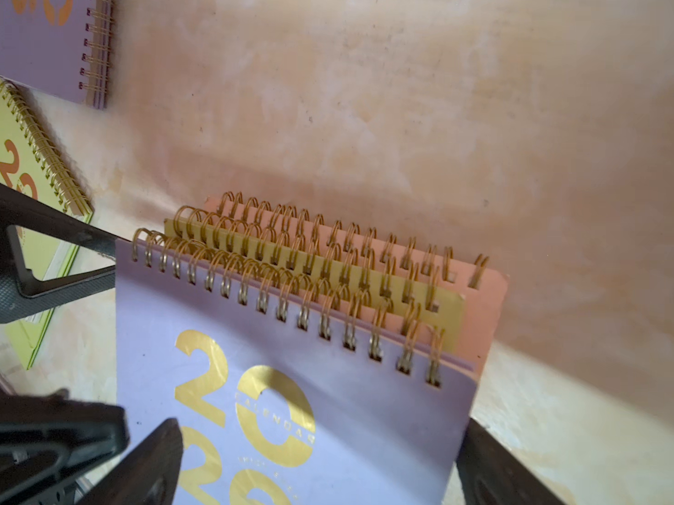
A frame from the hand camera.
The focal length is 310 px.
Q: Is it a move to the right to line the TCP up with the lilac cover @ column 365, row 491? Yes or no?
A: yes
